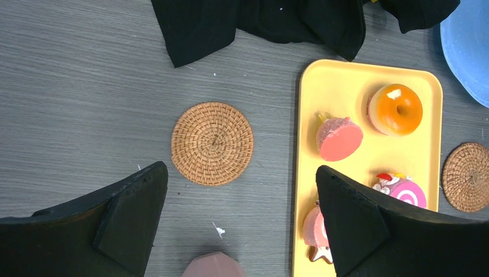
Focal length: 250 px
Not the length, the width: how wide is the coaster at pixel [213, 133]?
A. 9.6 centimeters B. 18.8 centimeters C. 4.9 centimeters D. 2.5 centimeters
A. 9.6 centimeters

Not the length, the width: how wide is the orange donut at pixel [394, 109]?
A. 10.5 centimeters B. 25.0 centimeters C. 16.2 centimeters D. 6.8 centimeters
D. 6.8 centimeters

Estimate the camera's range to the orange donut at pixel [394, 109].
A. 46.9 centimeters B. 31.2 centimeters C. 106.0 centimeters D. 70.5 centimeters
B. 31.2 centimeters

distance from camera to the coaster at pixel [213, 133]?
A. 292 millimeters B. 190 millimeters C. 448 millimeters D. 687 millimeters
A. 292 millimeters

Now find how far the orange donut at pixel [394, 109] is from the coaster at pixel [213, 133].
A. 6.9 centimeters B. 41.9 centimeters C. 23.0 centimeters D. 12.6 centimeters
C. 23.0 centimeters

